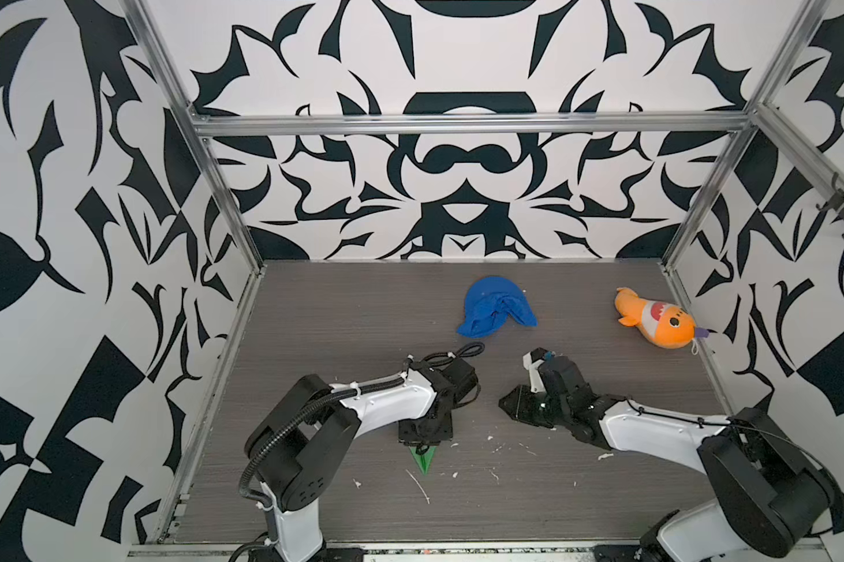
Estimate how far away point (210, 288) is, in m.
1.070
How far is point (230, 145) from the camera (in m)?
1.013
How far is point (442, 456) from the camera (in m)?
0.890
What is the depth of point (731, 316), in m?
1.032
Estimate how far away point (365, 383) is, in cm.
57.3
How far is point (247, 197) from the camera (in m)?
1.118
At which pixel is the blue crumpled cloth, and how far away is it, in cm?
(489, 300), 107.1 cm
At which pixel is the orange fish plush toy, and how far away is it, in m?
(667, 325), 1.001 m
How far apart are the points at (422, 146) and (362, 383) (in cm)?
66.2
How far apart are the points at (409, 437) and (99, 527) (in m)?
0.523
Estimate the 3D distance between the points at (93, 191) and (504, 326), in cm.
86.2
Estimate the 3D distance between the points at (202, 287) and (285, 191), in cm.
30.6
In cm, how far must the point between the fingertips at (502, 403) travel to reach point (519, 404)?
10.9
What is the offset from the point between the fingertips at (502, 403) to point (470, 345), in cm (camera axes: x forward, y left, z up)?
-10.0, 7.2, 13.0
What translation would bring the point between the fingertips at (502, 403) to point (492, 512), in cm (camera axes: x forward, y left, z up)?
-9.2, 3.2, -18.4
